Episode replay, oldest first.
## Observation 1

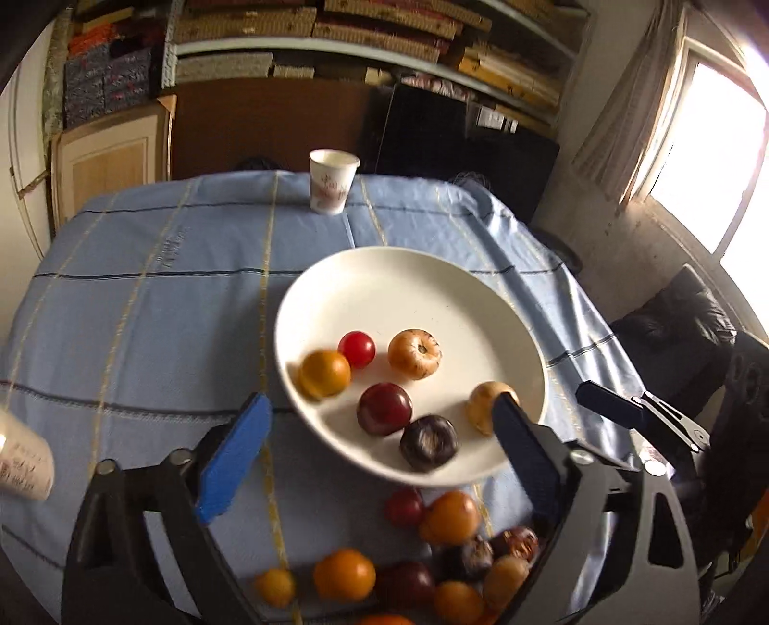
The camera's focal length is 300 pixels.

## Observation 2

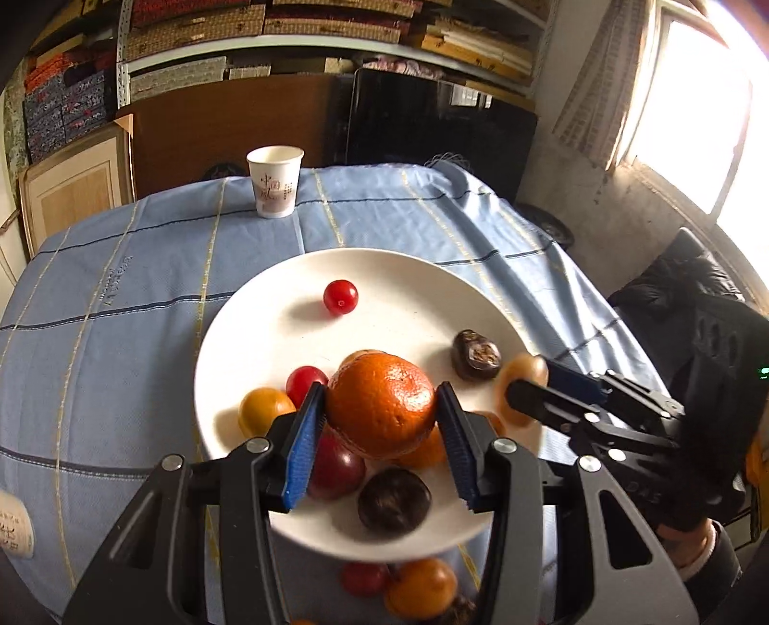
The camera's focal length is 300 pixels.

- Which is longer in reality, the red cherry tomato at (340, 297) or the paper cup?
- the paper cup
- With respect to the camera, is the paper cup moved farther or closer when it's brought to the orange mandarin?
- closer
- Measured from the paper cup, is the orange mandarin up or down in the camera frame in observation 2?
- down
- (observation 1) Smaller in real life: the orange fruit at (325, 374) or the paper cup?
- the orange fruit
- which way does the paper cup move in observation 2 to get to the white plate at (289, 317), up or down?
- down
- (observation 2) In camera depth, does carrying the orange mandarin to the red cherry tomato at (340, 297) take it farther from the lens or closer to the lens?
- farther
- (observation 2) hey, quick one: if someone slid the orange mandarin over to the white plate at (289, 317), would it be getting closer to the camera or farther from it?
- farther
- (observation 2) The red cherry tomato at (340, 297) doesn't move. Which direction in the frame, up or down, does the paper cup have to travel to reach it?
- down
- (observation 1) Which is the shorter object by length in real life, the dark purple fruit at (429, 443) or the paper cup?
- the dark purple fruit
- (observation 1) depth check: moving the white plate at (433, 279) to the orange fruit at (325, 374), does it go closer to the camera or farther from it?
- closer
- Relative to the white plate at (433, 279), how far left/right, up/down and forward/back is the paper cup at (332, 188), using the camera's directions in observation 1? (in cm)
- left: 12.9 cm, up: 13.7 cm, forward: 4.6 cm
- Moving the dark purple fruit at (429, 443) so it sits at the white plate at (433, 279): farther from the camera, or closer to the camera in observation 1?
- farther
